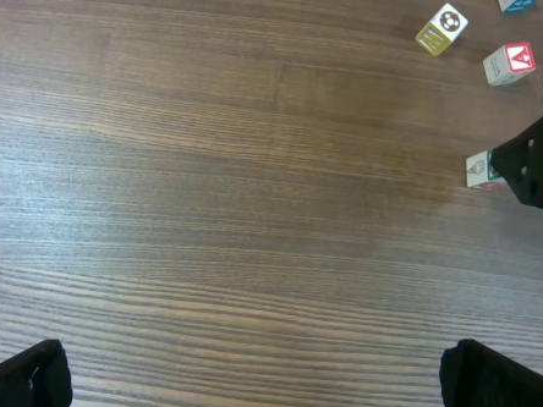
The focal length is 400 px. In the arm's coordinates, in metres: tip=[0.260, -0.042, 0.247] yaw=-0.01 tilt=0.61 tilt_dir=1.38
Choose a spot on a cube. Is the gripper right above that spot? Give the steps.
Cube: pixel (510, 62)
Going straight down, the gripper lands at: (223, 300)
Error right in the image ≈ 0.277 m
Error up in the image ≈ 0.234 m
Image right, in the arm's axes = (cos(yaw), sin(yaw)) = (cos(-0.01), sin(-0.01)) = (1.000, -0.010)
Image up, in the arm's axes = (-sin(yaw), cos(yaw)) = (0.010, 1.000)
Move = error right · image right + error up · image up = 0.277 · (1.000, -0.010) + 0.234 · (0.010, 1.000) = (0.279, 0.231) m
Target = tip + move = (0.260, -0.042) + (0.279, 0.231) = (0.539, 0.189) m
Distance to move = √(0.279² + 0.231²) = 0.362 m
Lined up (within 0.02 m)? 0.362 ≥ 0.02, so no
